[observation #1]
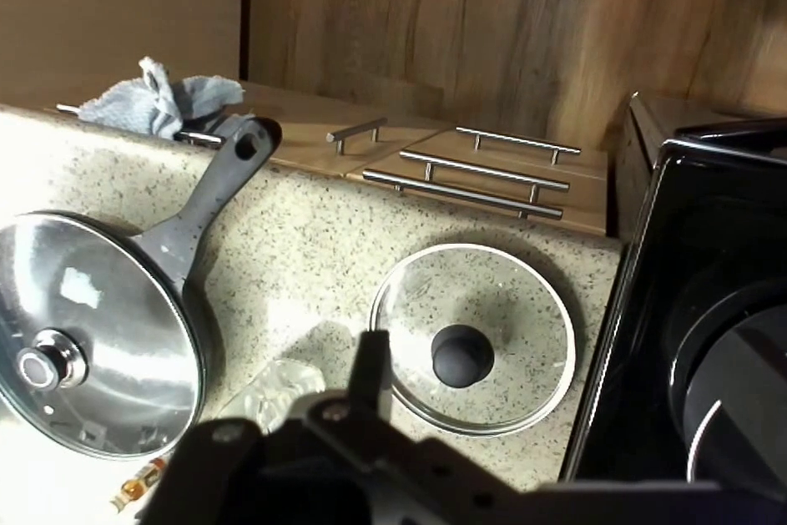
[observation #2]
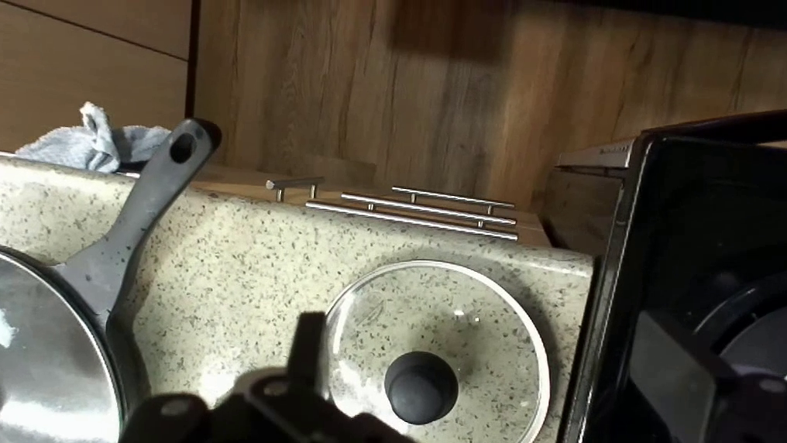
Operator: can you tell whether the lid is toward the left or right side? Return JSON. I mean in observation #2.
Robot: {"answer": "left"}
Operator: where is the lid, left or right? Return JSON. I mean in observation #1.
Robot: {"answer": "right"}
